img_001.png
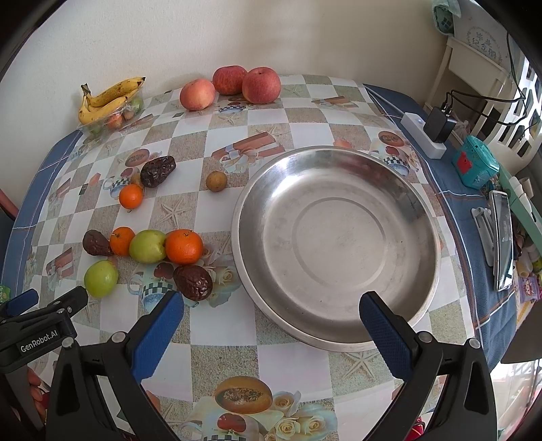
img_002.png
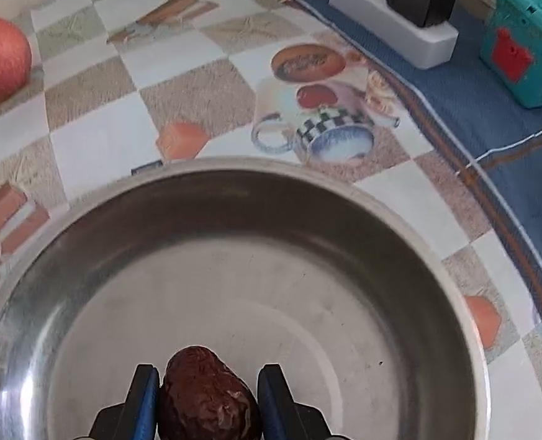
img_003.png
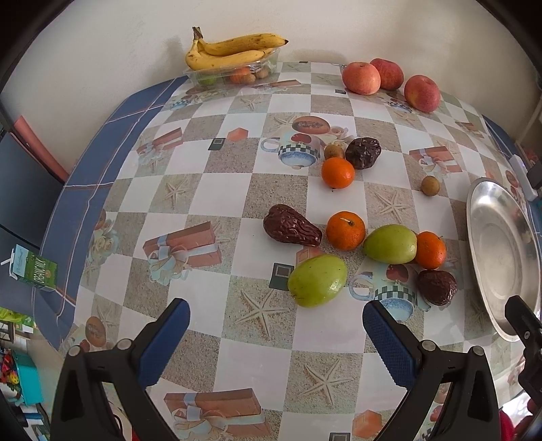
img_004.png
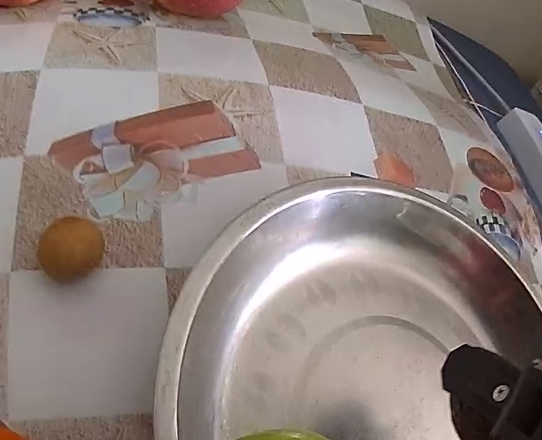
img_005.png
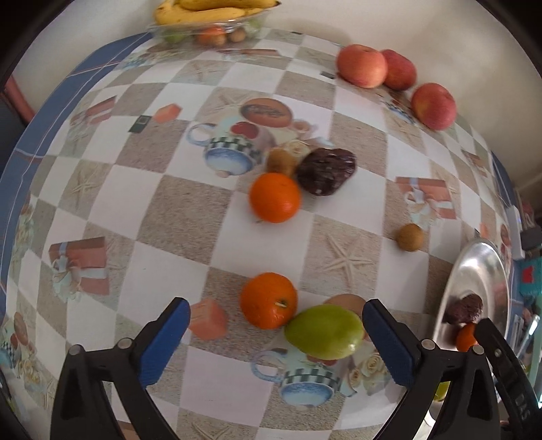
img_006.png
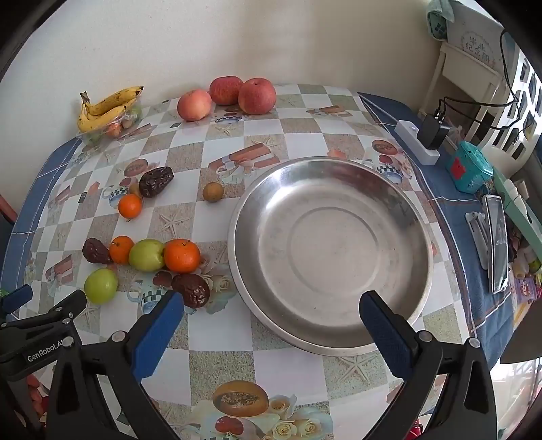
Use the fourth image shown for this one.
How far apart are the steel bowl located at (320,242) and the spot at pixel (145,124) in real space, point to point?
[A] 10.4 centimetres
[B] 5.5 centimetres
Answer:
A
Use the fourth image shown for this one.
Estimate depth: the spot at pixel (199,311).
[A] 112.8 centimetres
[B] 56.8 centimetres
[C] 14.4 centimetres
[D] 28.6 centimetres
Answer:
C
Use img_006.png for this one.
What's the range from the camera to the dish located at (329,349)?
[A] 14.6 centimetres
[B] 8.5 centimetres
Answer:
A
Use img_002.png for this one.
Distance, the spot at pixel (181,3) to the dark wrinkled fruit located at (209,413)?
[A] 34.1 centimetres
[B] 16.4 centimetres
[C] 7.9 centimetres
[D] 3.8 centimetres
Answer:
A
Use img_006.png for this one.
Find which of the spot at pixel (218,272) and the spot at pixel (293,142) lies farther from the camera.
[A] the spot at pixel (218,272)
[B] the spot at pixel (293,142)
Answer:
B
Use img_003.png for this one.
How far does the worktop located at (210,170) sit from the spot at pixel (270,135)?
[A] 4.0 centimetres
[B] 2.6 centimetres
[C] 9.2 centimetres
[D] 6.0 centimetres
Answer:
C
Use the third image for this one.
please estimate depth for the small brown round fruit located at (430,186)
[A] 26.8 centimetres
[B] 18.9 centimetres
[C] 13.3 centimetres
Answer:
B
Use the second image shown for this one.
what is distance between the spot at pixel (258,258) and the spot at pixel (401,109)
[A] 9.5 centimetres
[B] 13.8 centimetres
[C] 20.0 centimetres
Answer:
B
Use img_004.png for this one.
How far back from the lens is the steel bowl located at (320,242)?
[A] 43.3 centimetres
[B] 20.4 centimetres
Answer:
B
